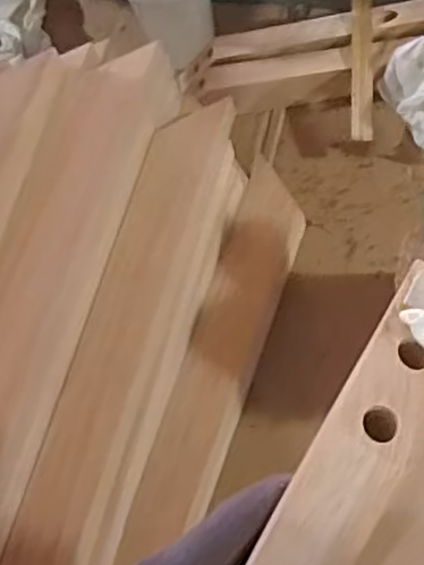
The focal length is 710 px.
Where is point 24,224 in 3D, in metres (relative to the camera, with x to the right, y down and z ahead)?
(-0.133, -0.044, 0.535)

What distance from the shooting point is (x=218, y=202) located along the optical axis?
630 millimetres

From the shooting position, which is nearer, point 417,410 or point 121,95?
point 417,410

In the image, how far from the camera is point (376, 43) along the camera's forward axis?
72.1cm

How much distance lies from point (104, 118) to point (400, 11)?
36.8 cm

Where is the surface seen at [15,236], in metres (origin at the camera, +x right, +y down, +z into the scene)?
(-0.138, -0.036, 0.530)

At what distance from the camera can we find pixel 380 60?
720mm

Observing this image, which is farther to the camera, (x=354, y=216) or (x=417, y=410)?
(x=354, y=216)

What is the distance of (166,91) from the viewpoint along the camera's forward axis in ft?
2.067

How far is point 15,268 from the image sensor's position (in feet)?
1.720

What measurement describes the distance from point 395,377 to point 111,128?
0.387 meters

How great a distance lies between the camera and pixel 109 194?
566 mm

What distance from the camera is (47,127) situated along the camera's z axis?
1.815ft

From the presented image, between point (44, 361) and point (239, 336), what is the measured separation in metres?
0.174

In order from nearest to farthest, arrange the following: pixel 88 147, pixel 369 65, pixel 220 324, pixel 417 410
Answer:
pixel 417 410 < pixel 88 147 < pixel 220 324 < pixel 369 65

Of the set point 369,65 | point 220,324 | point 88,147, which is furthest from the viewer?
point 369,65

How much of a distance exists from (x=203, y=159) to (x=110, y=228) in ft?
0.331

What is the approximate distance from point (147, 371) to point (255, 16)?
1.538 ft

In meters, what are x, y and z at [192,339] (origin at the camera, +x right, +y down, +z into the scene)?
(-0.015, 0.046, 0.633)

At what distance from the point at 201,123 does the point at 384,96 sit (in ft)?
0.761

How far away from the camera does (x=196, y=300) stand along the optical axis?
0.631 meters

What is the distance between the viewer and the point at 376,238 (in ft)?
2.304

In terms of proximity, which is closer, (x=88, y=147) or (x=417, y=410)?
(x=417, y=410)
